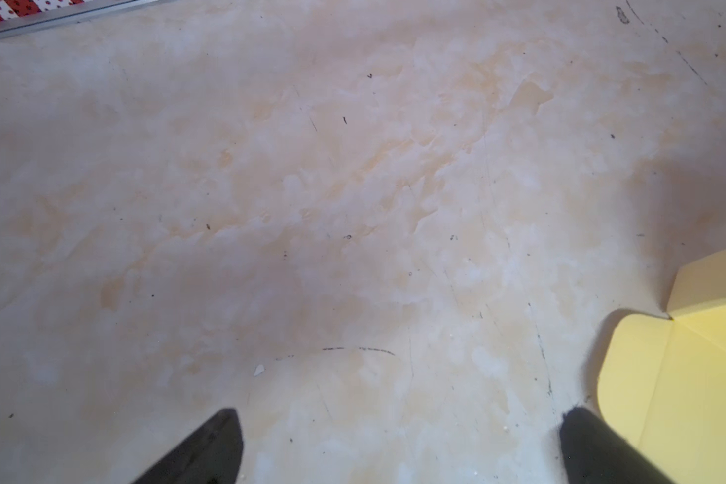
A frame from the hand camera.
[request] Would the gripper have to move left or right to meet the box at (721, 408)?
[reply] right
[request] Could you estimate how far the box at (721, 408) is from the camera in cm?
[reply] ~22.5 centimetres
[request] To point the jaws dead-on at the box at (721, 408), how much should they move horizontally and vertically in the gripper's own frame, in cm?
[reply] right 21.7 centimetres, down 10.9 centimetres
